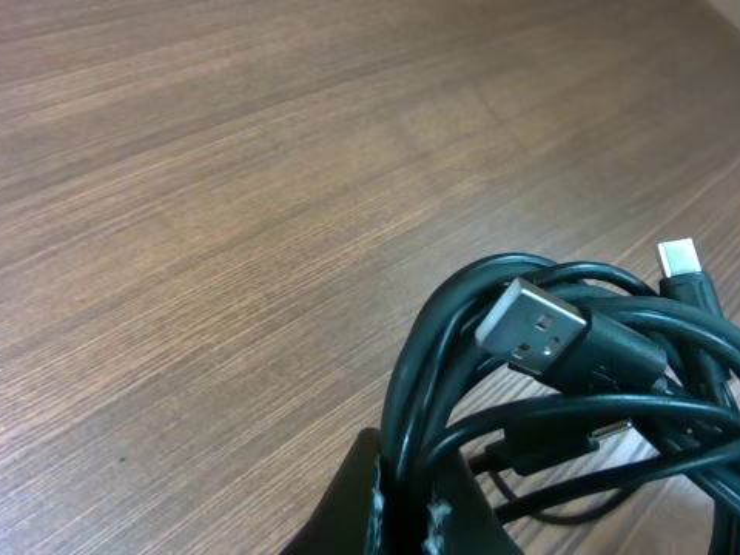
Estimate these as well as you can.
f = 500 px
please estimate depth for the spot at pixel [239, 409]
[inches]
12.3
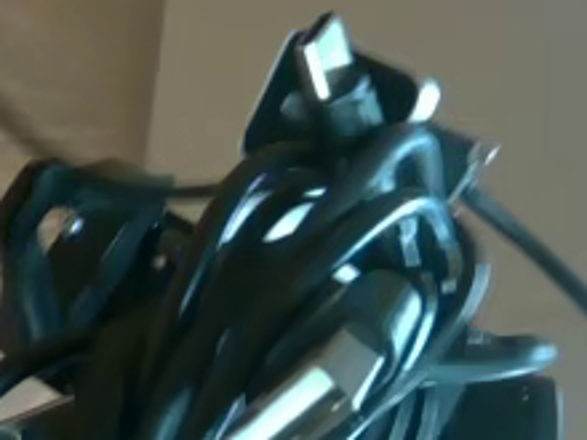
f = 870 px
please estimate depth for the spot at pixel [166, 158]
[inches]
37.9
